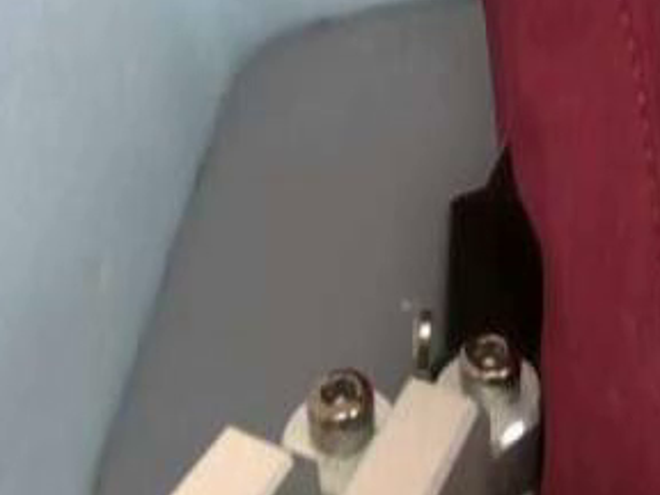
**From this vantage point, how far off is point (184, 418)? Round it. Say it as you would aloud.**
twenty-eight inches

**Please tell me the depth of point (69, 294) as seen from the camera. Round it. Say it as you would aloud.**
twenty-eight inches

**Give the depth of point (315, 152) relative to the camera. Round it. Say it as you would aloud.**
thirty-two inches

**If you measured from the camera, would point (319, 95) or point (76, 136) be closer?**
point (76, 136)

**Point (184, 418) to point (315, 152), how far? Round it. Say it as you would aloud.**
ten inches

**Which object lies further away from the lens, point (76, 250) or point (338, 40)?**
point (338, 40)

**Point (319, 95) from point (76, 250), distance? Round it. Say it as you would aloud.**
eleven inches

**Estimate, in the real 3D scene, the distance from point (76, 136) to point (69, 294). Round it. Say it as you would aloud.**
four inches

